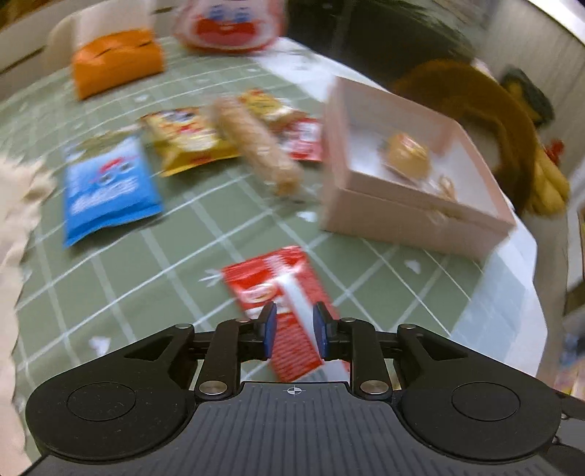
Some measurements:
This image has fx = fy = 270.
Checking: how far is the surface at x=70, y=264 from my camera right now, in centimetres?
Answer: 17.0 centimetres
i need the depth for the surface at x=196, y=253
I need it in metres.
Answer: 0.204 metres
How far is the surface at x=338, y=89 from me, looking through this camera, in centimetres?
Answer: 30.6 centimetres
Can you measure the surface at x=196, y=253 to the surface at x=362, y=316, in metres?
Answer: 0.139 metres
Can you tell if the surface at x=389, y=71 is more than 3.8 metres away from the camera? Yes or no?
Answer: No
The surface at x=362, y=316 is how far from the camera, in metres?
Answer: 0.205 metres
